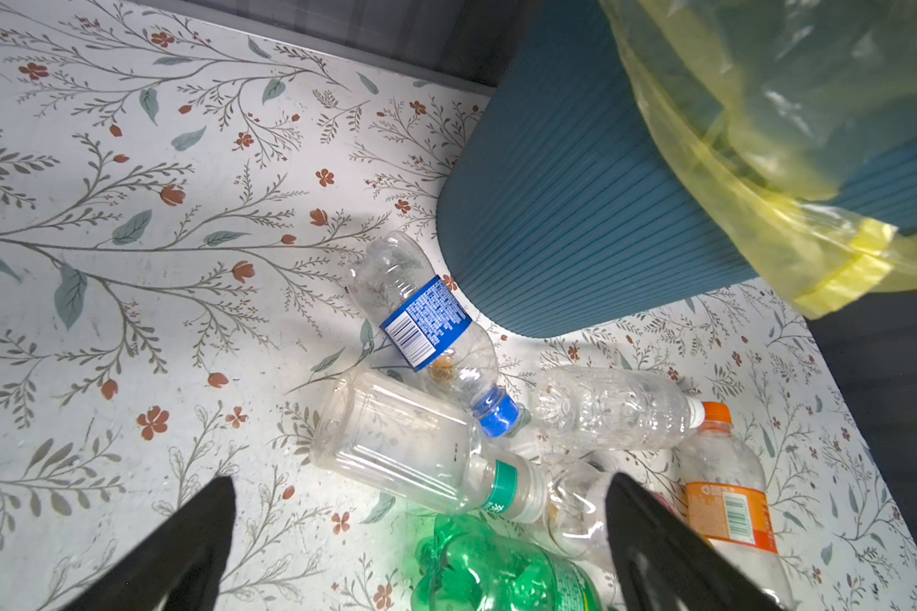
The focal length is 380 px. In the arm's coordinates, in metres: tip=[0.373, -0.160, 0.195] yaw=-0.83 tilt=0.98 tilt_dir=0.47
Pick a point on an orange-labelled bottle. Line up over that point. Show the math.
Orange-labelled bottle: at (727, 509)
Where the gripper would land: (315, 491)
Offset right in the picture ~ 0.328 m
Offset up in the picture ~ -0.017 m
Picture right, in the arm's axes = (cos(yaw), sin(yaw)) = (cos(-0.83), sin(-0.83)) = (0.675, -0.738)
Picture up, in the arm's axes = (-sin(yaw), cos(yaw)) = (0.738, 0.675)
Move = offset right * picture right + offset up * picture up = 0.328 * (0.675, -0.738) + (-0.017) * (0.738, 0.675) = (0.209, -0.254) m
New position = tip + move = (0.373, -0.160) + (0.209, -0.254) = (0.582, -0.414) m
Distance to move = sqrt(0.209**2 + (-0.254)**2) = 0.329 m
Lined up to begin with (within 0.02 m)? 0.329 >= 0.02, so no
